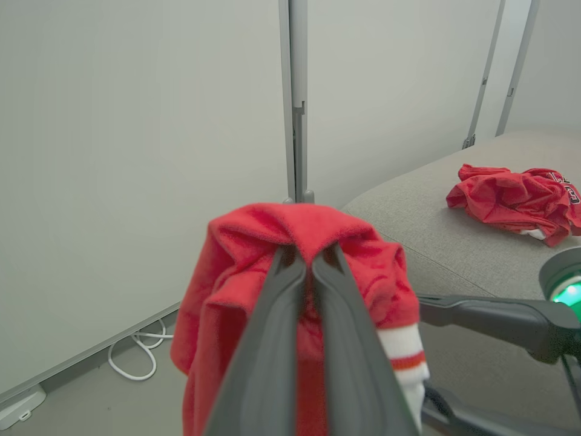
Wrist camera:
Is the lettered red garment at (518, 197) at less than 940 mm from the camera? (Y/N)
Y
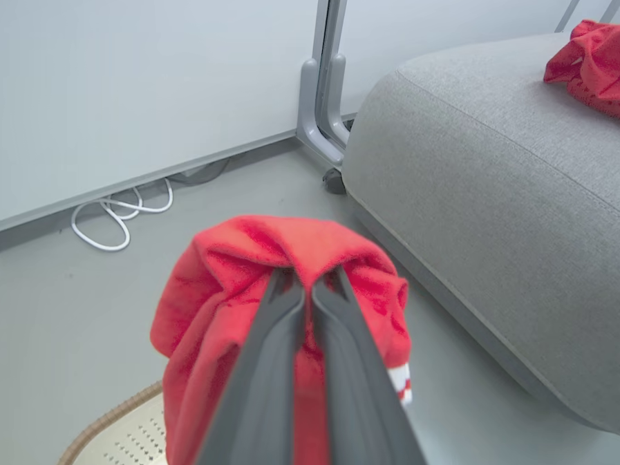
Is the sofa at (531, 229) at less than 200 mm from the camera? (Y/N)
N
